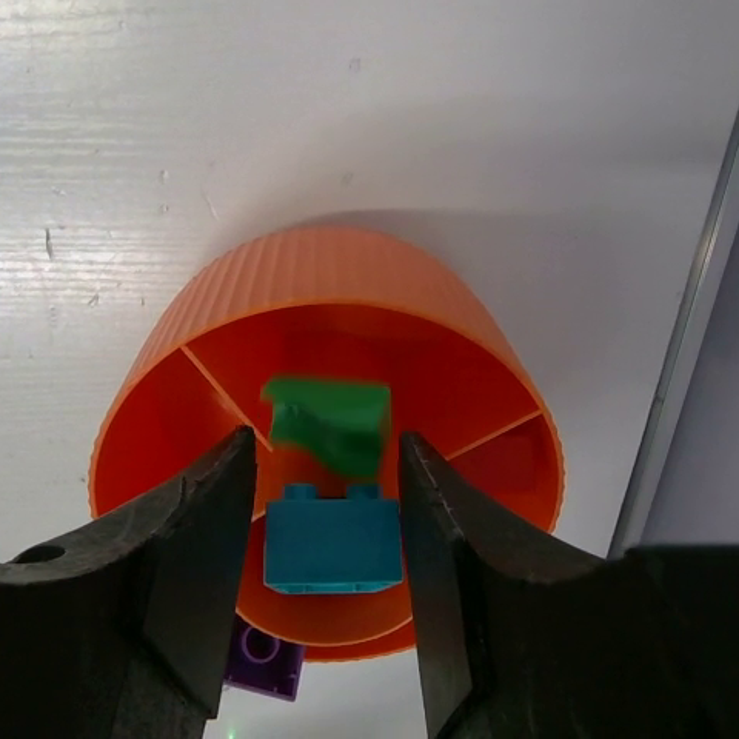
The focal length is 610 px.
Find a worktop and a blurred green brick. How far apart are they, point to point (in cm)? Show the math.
Worktop: at (26, 123), depth ≈ 21.4 cm
Blurred green brick: at (331, 419), depth ≈ 15.8 cm
Difference across the image ≈ 14.9 cm
Depth difference = 21.4 - 15.8 = 5.6 cm
Total distance = sqrt(difference across the image^2 + depth difference^2) = sqrt(14.9^2 + 5.6^2) = 15.9 cm
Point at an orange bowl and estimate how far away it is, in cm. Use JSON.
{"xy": [242, 293], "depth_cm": 16.7}
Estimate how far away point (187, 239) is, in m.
0.238
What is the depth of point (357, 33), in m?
0.204
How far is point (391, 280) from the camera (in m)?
0.175
